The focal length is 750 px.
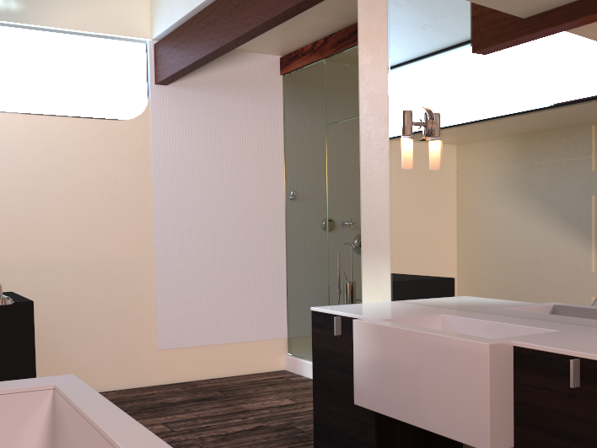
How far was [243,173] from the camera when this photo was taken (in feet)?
19.3

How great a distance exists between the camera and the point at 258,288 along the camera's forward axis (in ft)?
19.4

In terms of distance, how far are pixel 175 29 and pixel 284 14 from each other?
1569 millimetres

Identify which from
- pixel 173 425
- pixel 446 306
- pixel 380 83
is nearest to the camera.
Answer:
pixel 446 306

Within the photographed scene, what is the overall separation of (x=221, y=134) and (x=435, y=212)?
11.1ft

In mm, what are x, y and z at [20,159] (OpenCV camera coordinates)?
(-1837, -426, 5129)

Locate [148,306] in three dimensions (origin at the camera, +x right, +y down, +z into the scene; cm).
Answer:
(-109, 60, 551)

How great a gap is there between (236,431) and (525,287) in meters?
2.42

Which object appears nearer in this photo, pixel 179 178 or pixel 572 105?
pixel 572 105

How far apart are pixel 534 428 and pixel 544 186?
0.76 m

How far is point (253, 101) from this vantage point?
19.5 ft

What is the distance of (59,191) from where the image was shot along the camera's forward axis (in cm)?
523

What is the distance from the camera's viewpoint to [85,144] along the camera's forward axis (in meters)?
5.33

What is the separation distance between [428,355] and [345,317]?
56 cm

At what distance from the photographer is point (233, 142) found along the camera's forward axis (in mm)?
5844

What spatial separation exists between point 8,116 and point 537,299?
402cm

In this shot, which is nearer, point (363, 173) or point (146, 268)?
point (363, 173)

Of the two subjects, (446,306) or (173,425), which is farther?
(173,425)

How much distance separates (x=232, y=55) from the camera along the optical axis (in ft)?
19.3

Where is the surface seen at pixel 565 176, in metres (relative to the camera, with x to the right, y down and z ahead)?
(0.77, -0.14, 2.11)

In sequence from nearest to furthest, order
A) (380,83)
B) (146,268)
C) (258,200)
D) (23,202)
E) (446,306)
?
(446,306) → (380,83) → (23,202) → (146,268) → (258,200)

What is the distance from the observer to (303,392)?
5157 millimetres

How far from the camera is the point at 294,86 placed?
5.88 meters
